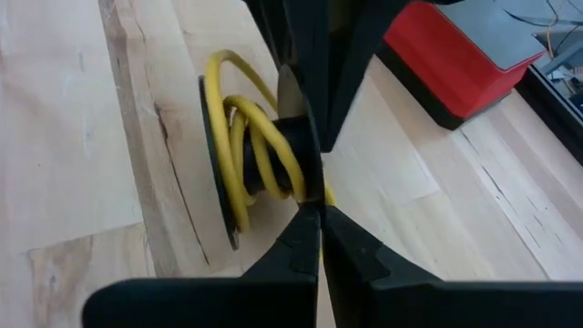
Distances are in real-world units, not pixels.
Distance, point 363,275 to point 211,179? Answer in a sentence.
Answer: The straight-line distance between point 363,275 and point 211,179 is 4.1 inches.
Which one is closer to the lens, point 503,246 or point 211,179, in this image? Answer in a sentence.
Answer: Between point 211,179 and point 503,246, the nearer to the camera turns out to be point 211,179.
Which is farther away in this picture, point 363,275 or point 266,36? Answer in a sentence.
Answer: Of point 363,275 and point 266,36, the one with the larger depth is point 266,36.
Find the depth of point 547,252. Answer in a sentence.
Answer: Relative to the camera, point 547,252 sits at a depth of 7.9 inches.
